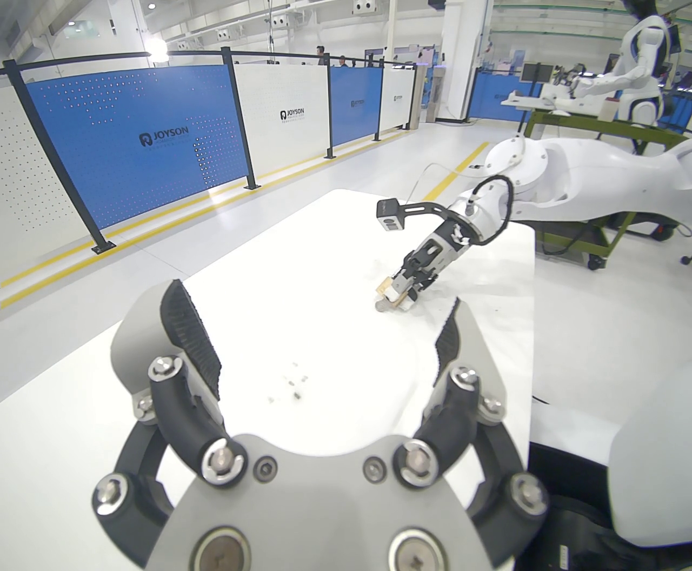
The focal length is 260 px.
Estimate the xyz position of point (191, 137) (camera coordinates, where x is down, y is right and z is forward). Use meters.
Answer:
(-1.222, -1.102, 2.034)

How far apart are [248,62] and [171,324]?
299.2 cm

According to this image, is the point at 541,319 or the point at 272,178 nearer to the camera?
the point at 541,319

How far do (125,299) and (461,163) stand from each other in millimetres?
3900

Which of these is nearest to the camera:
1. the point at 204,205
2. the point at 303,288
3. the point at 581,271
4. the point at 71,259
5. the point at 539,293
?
the point at 303,288

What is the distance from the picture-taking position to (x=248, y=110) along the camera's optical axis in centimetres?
234.3

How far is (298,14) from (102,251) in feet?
18.375

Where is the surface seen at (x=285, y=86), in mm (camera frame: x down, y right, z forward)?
(-2064, -422, 2559)

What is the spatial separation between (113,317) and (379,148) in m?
3.943

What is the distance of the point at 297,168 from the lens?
3.168 meters

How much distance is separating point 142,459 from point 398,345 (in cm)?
34.7

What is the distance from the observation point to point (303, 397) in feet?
1.041

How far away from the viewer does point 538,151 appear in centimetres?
31.5

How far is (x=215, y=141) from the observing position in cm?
221.4

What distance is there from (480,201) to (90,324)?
175.9 centimetres

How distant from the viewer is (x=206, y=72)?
193.2cm

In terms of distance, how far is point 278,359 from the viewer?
36.2cm

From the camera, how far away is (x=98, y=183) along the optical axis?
1653 mm

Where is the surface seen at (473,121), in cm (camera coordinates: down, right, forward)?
(-344.8, 304.1, 515.1)

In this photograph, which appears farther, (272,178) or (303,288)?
(272,178)

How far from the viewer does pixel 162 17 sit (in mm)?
3477

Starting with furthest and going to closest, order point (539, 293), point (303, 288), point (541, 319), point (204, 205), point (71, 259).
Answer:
point (204, 205) > point (71, 259) > point (539, 293) > point (541, 319) > point (303, 288)

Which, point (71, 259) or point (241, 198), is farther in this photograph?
point (241, 198)
